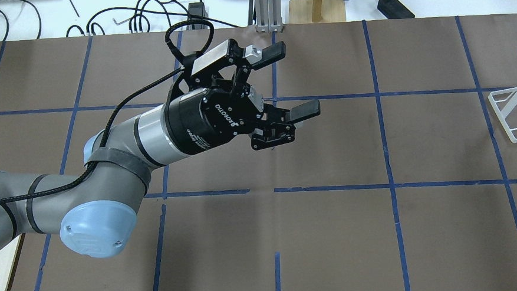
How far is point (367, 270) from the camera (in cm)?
80.5
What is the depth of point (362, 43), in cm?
103.6
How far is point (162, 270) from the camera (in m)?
0.828
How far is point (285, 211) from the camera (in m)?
0.865
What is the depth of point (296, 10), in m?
1.193
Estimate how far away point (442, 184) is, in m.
0.866
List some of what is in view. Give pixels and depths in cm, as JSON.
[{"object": "wooden mug tree stand", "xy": [318, 9], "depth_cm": 114.8}]
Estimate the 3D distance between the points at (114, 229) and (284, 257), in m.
0.416
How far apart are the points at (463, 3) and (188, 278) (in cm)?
106.9
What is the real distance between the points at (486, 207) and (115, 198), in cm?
72.0
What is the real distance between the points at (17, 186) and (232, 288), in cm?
43.1
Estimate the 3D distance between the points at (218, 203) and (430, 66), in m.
0.607
